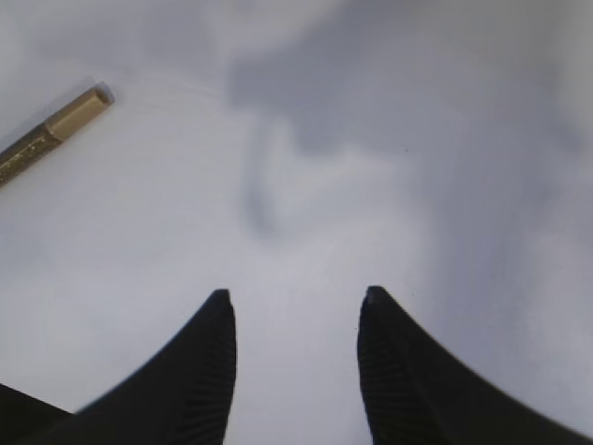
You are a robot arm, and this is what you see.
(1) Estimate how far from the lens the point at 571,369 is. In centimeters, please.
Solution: about 25.1 centimeters
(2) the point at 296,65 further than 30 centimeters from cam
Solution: no
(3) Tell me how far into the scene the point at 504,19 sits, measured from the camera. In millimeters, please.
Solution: about 218 millimeters
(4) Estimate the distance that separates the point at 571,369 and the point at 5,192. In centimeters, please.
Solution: about 32.7 centimeters
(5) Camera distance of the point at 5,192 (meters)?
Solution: about 0.262 meters
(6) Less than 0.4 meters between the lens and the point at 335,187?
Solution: yes
